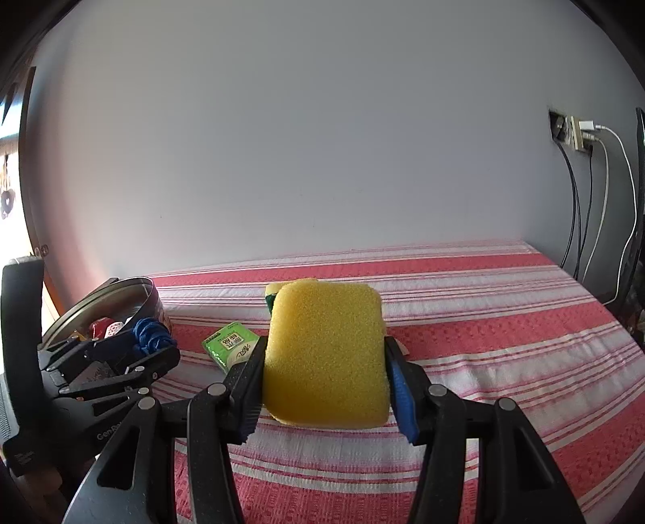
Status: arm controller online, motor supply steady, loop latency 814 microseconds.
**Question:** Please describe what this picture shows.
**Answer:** A black gripper is positioned around a yellow sponge above a striped cloth, with a metal bowl and a small green box nearby and charging cables plugged into a wall outlet behind.

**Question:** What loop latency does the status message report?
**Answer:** 814 microseconds

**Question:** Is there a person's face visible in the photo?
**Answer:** No, there is not.

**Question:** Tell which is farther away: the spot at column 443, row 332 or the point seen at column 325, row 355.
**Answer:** The spot at column 443, row 332

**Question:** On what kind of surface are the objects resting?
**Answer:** They are resting on a surface covered with a red, pink and white striped cloth.

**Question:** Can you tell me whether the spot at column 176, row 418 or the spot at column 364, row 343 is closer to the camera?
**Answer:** The spot at column 176, row 418

